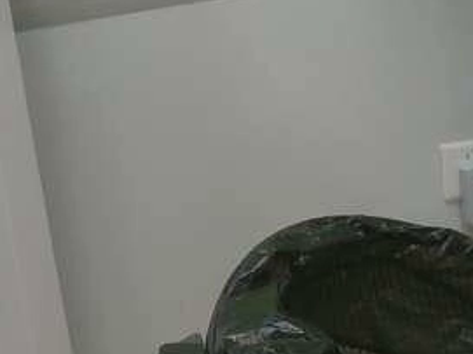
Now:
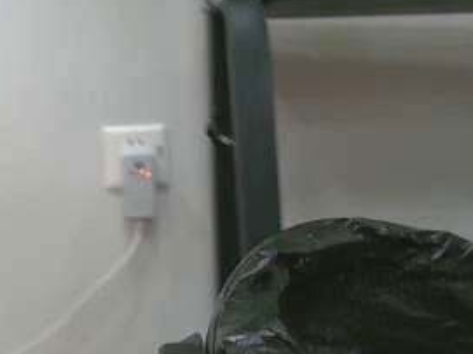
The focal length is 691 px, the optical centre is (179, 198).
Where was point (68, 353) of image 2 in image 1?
hidden
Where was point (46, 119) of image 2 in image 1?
[388, 141]
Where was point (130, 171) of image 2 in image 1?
[472, 183]
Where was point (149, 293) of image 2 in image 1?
out of view
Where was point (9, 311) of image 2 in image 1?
hidden
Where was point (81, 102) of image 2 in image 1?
[419, 123]
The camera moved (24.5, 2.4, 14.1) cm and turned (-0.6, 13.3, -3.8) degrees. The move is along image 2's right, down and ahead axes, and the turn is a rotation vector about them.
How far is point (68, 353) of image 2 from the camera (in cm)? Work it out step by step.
In image 1: hidden, so can't triangulate
Depth ≈ 96.5 cm
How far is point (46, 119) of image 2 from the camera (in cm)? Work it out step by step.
In image 1: (388, 141)
Lens distortion: small
Corrected for the turn = (388, 141) rotated by (0.6, -13.3, 3.8) degrees = (225, 144)
Disparity in x = 225 - 46 = 179 px
Pixels from centre = 225 - 179 = 46 px
Depth = (focal length * move right - pixels from centre * move ahead) / disparity = (691 * 24.5 - 46 * 14.1) / 179 = (16929.5 - 648.6) / 179 = 16280.9 / 179 = 91.0 cm
